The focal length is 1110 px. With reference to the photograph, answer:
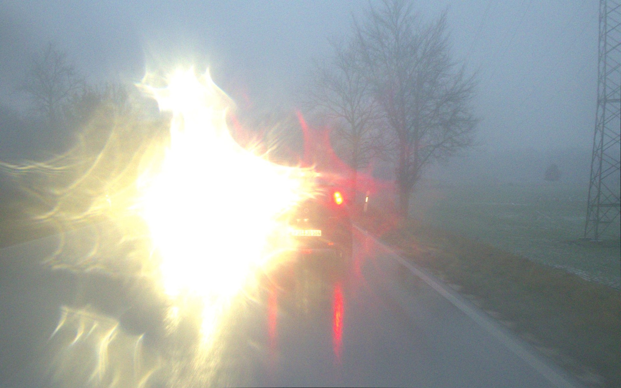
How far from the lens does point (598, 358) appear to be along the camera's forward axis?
30.1 feet

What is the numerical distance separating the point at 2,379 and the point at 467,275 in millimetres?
9720

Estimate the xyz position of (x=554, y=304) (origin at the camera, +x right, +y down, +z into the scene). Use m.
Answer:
(2.83, 1.30, 12.71)

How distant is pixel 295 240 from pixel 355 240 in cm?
101

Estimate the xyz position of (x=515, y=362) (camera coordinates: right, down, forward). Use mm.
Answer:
(1739, 1437, 9307)

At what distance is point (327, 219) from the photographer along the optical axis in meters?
18.7

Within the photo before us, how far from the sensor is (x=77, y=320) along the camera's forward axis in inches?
454

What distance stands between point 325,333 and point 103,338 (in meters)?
8.68

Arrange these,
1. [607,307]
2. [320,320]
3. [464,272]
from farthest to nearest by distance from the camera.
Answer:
[320,320]
[464,272]
[607,307]

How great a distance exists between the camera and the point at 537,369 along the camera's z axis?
9.02m

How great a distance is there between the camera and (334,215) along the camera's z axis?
18697 mm

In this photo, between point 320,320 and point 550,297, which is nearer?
point 550,297

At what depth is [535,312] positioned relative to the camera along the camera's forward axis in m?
11.7

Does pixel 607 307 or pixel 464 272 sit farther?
pixel 464 272

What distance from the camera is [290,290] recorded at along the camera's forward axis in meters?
18.7

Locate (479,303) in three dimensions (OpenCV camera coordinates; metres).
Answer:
(2.11, 1.39, 13.70)

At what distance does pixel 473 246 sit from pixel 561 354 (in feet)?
40.1

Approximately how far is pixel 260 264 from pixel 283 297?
72 centimetres

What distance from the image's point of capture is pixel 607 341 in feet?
32.3

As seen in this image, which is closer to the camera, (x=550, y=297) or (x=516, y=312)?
(x=516, y=312)

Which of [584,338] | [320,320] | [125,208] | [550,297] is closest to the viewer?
[584,338]

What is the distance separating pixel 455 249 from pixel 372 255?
3592mm

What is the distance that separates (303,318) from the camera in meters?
18.7
